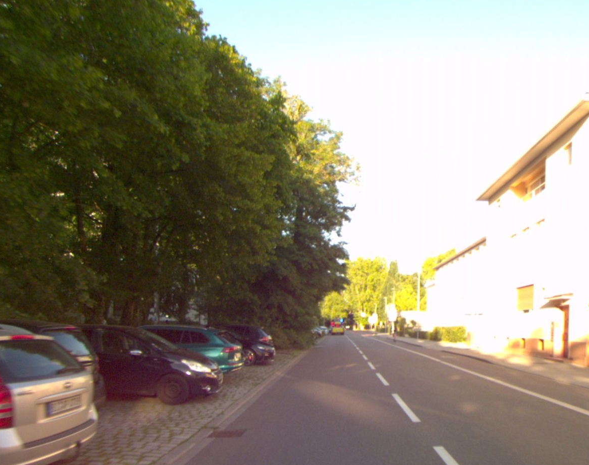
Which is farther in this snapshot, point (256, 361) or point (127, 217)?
point (256, 361)

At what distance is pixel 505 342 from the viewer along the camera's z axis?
25.2m

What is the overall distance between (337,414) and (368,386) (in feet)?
12.7

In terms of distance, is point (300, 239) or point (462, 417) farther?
point (300, 239)

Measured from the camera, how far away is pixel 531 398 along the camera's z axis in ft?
33.3

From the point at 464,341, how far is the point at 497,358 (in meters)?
15.3

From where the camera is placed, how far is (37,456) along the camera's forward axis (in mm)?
3909

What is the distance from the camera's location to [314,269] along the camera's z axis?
2624cm

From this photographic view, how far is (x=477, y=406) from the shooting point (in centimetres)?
883

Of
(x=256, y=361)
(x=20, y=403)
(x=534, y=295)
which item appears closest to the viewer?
(x=20, y=403)

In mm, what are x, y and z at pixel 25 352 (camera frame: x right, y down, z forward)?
(-2578, 1189, 4677)

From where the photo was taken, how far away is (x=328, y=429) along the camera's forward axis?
6990mm

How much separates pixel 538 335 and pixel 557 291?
272 cm

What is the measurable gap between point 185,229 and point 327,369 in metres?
7.18

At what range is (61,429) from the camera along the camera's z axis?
14.2ft

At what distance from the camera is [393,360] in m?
21.2

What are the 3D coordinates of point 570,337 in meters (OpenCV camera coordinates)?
(11.74, 4.26, 17.68)

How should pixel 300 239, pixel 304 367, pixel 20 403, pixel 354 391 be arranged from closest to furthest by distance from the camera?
1. pixel 20 403
2. pixel 354 391
3. pixel 304 367
4. pixel 300 239

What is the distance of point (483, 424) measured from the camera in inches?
277

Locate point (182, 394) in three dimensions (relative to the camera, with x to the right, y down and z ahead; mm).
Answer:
(-2128, 3100, 8704)

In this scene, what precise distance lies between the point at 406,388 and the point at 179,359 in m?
5.89

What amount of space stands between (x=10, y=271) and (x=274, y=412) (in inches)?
210

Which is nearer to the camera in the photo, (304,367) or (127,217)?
(127,217)
